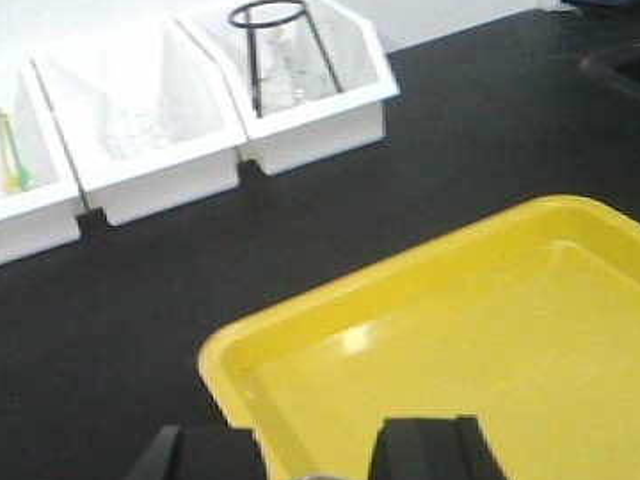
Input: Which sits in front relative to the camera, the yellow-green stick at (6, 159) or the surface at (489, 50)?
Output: yellow-green stick at (6, 159)
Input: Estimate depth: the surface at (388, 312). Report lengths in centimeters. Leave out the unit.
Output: 65
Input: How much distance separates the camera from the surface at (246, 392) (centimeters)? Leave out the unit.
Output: 60
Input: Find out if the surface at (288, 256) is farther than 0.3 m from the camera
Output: yep
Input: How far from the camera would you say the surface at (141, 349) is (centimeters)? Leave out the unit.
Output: 67
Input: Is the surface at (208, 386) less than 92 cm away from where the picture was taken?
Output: yep
